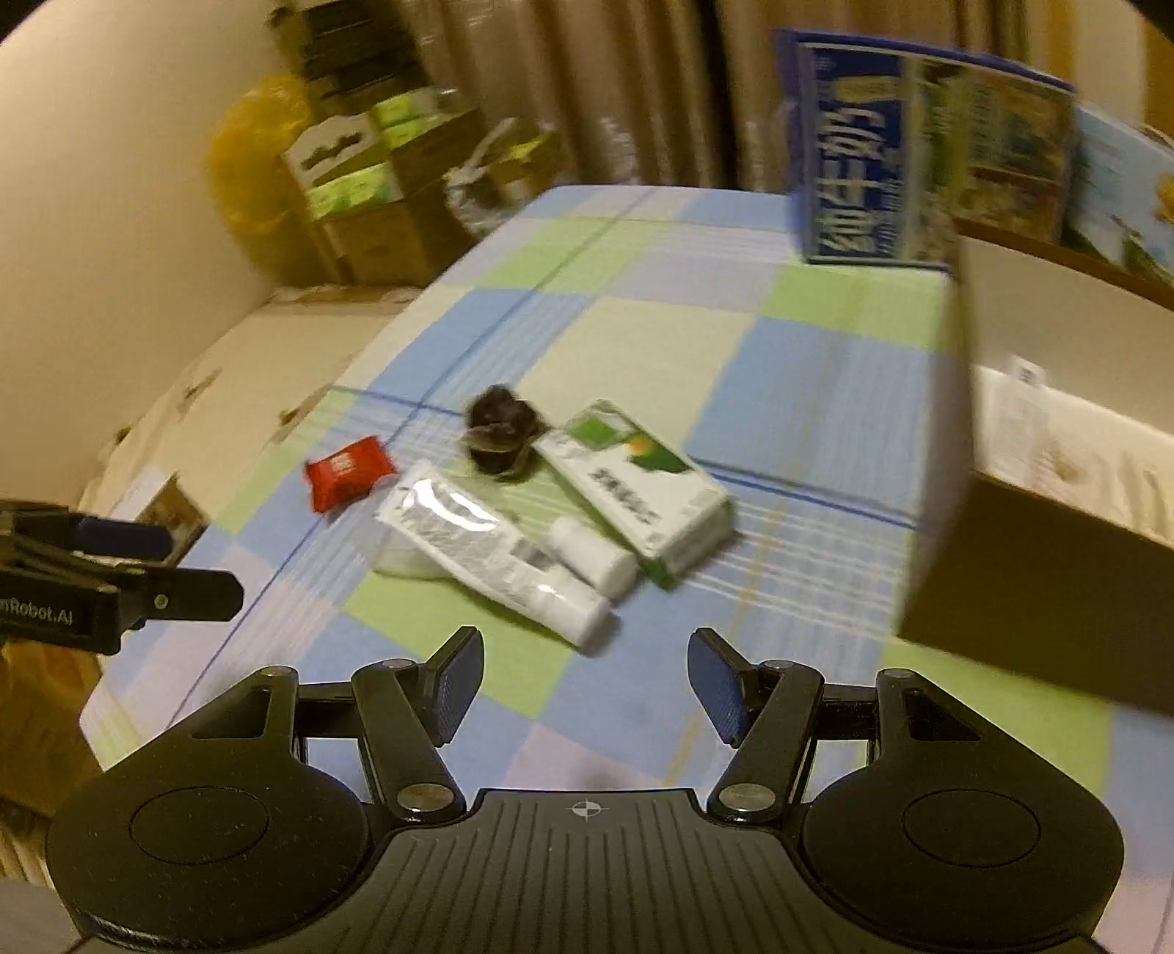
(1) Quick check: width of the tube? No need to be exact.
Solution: The tube: about 4 cm.
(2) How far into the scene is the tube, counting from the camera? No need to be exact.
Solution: Looks like 27 cm.
